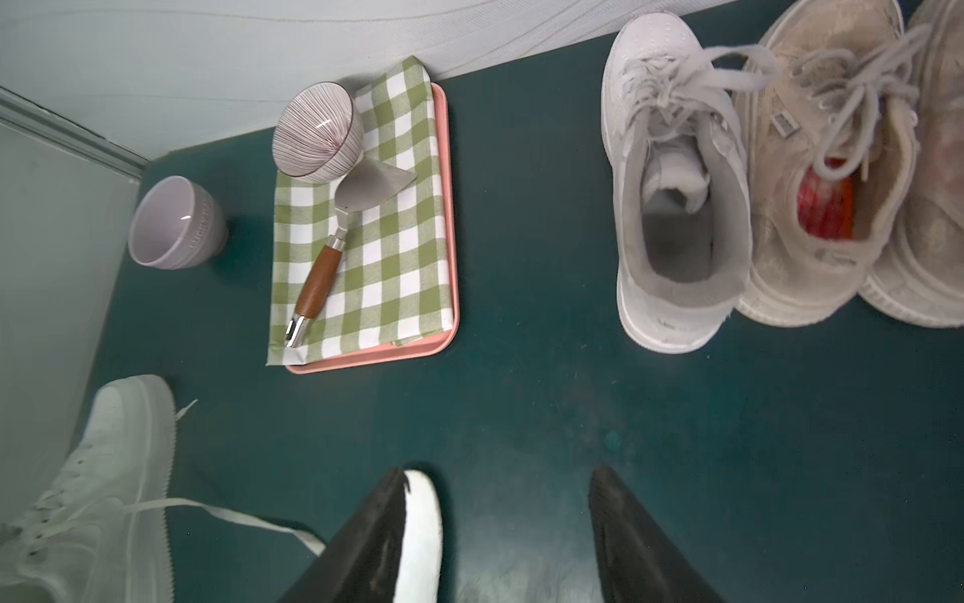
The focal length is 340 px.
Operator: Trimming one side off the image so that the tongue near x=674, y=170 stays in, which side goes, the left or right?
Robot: left
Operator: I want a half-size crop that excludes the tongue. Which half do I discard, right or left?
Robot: right
